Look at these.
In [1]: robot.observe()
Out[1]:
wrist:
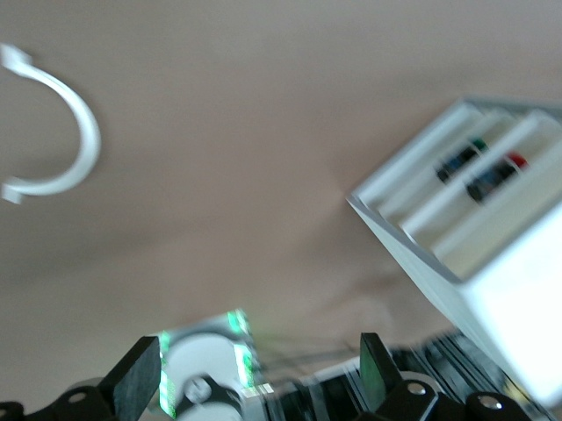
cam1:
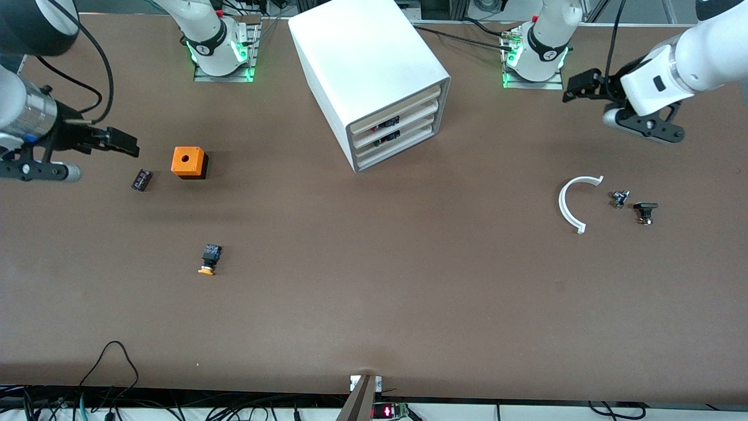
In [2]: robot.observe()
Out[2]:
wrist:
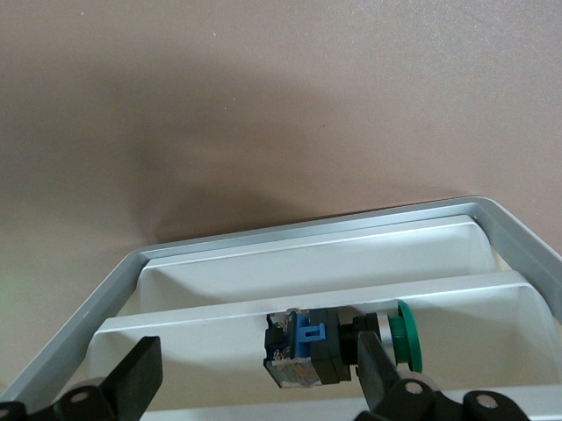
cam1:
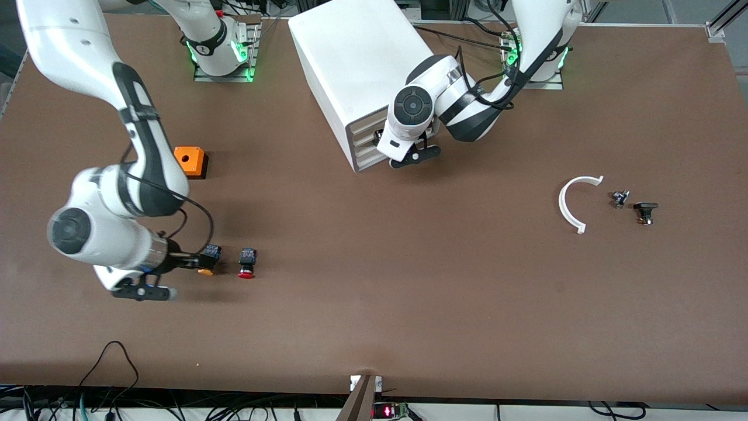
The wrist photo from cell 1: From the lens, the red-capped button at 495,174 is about 46.5 cm away.
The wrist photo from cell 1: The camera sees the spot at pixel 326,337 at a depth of 76.1 cm.
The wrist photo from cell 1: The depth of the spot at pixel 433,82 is 57.1 cm.
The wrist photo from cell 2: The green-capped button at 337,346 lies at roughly 16.5 cm from the camera.
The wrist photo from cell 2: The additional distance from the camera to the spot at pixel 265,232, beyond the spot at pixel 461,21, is 6.7 cm.
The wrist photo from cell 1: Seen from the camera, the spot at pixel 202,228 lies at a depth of 56.9 cm.
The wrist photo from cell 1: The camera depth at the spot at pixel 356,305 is 74.6 cm.
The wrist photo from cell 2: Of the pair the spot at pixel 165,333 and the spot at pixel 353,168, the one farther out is the spot at pixel 353,168.
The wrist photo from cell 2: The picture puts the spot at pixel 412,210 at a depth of 24.3 cm.
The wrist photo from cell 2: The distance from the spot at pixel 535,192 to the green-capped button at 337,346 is 18.5 cm.
